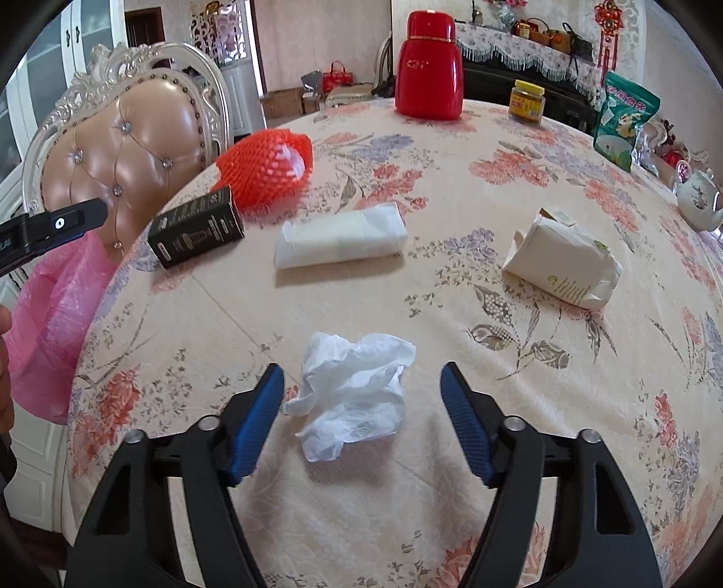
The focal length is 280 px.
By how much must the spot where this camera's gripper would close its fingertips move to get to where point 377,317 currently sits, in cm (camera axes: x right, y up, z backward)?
(0.8, 2.5, -4.3)

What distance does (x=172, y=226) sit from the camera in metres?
0.19

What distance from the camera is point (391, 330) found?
0.546 feet

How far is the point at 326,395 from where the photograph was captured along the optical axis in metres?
0.11

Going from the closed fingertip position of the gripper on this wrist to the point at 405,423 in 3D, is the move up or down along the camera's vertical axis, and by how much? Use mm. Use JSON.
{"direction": "down", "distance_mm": 26}

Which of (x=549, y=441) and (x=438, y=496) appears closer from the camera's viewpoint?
(x=549, y=441)

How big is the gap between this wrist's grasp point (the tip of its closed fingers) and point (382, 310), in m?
0.06

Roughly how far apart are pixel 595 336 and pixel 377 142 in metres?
0.36

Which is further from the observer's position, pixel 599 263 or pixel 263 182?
pixel 263 182

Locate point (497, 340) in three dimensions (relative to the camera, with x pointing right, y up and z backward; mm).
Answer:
(83, -26, -158)

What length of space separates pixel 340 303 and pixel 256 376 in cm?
7.1

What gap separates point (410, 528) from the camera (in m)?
0.10

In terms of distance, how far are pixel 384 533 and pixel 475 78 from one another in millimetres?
2339

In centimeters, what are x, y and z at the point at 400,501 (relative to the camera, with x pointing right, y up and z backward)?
(1.7, -9.5, -10.5)

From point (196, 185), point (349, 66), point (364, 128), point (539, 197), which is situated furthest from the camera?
point (349, 66)

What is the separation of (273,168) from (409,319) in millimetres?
175

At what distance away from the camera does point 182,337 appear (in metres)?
0.17

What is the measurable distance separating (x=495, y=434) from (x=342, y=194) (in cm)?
25.1

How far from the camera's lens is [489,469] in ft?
0.20

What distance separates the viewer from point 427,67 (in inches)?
14.24

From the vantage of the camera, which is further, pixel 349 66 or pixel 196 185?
pixel 349 66

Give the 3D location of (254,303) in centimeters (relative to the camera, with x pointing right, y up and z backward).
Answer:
(-7.5, -0.3, -18.3)

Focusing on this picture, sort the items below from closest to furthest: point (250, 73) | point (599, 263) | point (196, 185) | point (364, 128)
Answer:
1. point (599, 263)
2. point (196, 185)
3. point (364, 128)
4. point (250, 73)

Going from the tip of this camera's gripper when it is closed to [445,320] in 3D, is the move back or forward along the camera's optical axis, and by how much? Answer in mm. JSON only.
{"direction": "forward", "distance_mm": 40}

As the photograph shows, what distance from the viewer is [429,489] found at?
0.11 meters

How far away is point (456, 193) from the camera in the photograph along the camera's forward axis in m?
0.26

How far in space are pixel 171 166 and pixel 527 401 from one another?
2.040 ft
